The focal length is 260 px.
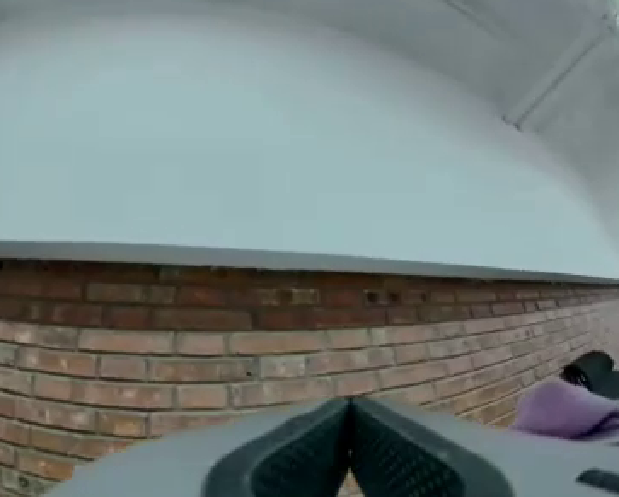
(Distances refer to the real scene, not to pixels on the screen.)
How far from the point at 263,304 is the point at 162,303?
24.2cm

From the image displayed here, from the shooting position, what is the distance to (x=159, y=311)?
56.1 cm

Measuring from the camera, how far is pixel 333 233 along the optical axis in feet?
1.993

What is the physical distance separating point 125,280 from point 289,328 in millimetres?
422

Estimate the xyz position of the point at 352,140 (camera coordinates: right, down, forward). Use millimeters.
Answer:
(134, -358, 816)

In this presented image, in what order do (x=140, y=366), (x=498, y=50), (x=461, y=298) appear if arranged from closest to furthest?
(x=140, y=366) < (x=461, y=298) < (x=498, y=50)

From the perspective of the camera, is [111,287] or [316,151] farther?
[316,151]

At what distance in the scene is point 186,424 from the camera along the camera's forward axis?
1.488 feet

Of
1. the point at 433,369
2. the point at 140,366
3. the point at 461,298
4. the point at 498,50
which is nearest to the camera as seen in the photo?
the point at 140,366

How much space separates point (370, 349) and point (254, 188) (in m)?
0.502

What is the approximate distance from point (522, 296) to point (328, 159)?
3.278 feet

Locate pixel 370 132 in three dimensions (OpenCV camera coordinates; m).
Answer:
(0.213, -0.425, 0.878)

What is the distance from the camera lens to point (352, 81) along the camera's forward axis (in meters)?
1.066

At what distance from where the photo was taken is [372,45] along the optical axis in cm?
147.2

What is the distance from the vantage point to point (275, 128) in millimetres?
747

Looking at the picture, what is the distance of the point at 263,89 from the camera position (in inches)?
33.21

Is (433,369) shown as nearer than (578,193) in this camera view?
Yes

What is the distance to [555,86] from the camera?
1332mm

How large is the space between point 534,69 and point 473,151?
1509 millimetres

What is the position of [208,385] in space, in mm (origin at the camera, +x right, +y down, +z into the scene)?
(-228, 293, 508)

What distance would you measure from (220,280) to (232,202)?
0.197 meters

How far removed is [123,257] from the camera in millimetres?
524

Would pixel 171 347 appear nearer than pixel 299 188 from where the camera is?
Yes
